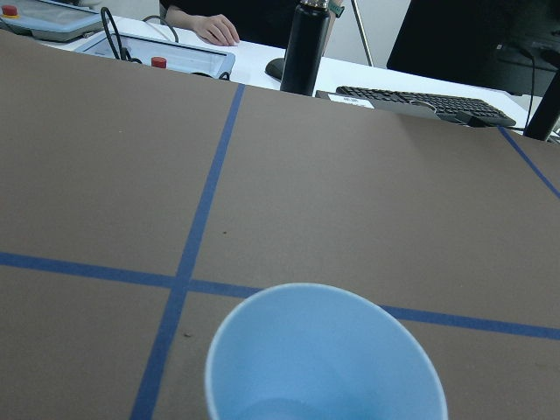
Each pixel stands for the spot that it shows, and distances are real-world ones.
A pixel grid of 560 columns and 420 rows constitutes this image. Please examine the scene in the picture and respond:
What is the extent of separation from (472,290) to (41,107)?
0.440 m

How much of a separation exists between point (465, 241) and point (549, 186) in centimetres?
21.8

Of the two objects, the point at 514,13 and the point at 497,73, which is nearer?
the point at 514,13

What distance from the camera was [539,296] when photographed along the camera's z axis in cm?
31.7

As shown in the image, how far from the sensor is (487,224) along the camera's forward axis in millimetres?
392

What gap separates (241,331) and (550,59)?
2.622 ft

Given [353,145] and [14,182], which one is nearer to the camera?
[14,182]

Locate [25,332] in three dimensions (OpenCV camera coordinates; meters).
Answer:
(-0.134, 0.066, 0.212)

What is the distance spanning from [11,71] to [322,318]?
49.8 cm

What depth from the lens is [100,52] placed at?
0.794 meters

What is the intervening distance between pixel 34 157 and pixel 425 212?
0.354 meters

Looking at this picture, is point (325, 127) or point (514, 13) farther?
point (514, 13)

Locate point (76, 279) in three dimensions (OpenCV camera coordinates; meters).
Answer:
(-0.124, 0.043, 0.247)

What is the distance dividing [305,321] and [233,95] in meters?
0.429

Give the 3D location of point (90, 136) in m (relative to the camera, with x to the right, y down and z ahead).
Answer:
(-0.182, -0.070, 0.387)

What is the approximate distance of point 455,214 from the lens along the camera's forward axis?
1.292ft

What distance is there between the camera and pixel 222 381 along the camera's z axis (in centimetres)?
15.0

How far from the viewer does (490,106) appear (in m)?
1.049

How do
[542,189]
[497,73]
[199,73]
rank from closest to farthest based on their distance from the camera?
[542,189], [497,73], [199,73]

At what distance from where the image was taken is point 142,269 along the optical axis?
0.262 metres

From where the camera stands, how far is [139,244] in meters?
0.281

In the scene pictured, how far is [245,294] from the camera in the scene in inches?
10.31

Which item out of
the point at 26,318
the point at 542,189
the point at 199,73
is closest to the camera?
the point at 26,318
